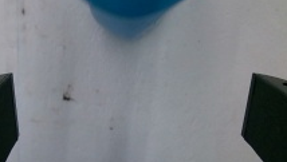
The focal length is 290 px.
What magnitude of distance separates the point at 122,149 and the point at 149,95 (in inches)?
1.92

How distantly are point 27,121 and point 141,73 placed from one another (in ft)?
0.331

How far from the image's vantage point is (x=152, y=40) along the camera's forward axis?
9.02 inches

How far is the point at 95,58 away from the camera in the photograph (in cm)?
22.7

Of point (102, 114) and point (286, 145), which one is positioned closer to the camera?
point (286, 145)

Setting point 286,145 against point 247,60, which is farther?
point 247,60

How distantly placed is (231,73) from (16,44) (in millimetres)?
170

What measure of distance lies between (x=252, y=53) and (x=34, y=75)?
0.172m

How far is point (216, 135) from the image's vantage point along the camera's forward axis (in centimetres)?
24.0

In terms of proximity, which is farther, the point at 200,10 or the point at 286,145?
the point at 200,10

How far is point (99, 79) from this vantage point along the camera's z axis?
0.752 feet

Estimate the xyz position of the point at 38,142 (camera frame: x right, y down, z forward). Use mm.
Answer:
(-87, 51, 231)

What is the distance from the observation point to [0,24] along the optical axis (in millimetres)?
219

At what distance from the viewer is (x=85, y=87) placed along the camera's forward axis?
0.751 feet

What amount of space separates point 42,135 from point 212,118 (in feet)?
0.452

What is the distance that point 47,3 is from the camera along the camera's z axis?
0.724 feet

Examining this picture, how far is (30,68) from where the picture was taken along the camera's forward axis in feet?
0.737

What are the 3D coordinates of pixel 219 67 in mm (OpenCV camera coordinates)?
(57, -10, 235)

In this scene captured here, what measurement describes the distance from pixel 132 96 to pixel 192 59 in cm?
5.5

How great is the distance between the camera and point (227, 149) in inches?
9.51

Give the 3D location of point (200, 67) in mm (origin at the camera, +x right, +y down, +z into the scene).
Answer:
(43, -10, 234)
